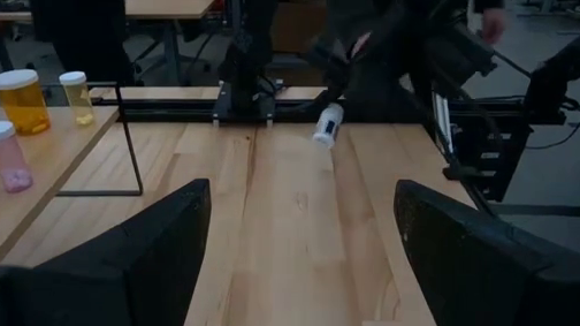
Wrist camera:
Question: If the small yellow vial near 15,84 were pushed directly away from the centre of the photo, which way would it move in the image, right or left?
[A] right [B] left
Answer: [B]

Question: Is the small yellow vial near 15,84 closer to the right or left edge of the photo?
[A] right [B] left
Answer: [B]

